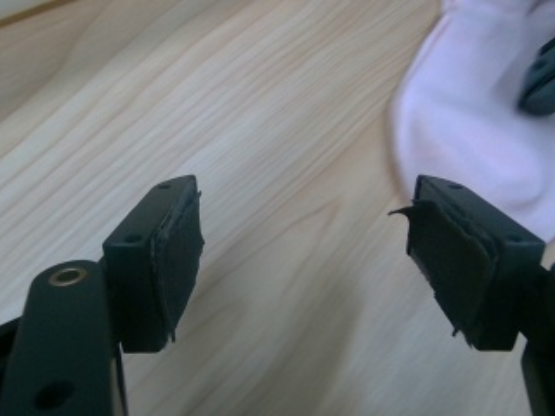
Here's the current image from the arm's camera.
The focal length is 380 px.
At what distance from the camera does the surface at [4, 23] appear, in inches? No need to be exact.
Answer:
Depth: 6 inches.
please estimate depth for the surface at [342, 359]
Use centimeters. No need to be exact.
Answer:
The camera is 11 centimeters from the surface at [342, 359].
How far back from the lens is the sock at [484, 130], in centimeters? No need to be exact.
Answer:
The camera is 16 centimeters from the sock at [484, 130].
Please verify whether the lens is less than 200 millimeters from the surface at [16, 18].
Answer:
yes
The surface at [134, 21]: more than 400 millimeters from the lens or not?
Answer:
no
